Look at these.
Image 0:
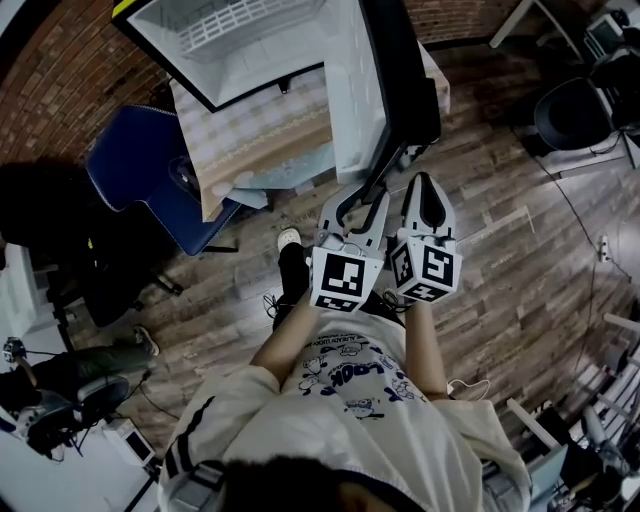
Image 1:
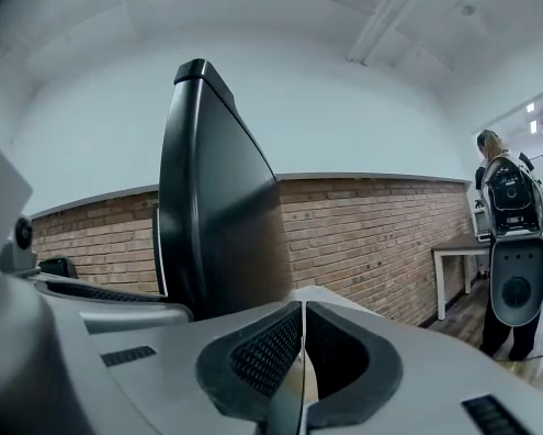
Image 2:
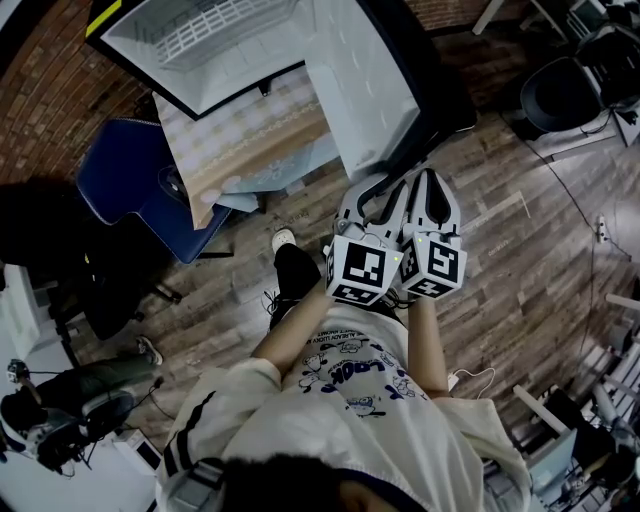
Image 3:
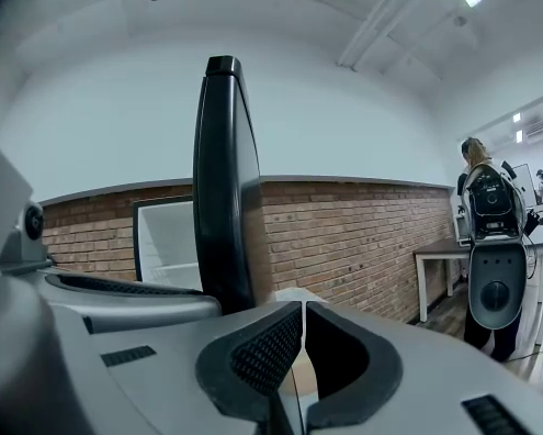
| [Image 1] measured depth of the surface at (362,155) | 103cm |
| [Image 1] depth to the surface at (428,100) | 138cm |
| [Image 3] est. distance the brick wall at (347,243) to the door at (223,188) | 115cm |
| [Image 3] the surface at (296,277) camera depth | 99cm |
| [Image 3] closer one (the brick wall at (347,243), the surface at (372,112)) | The brick wall at (347,243) |
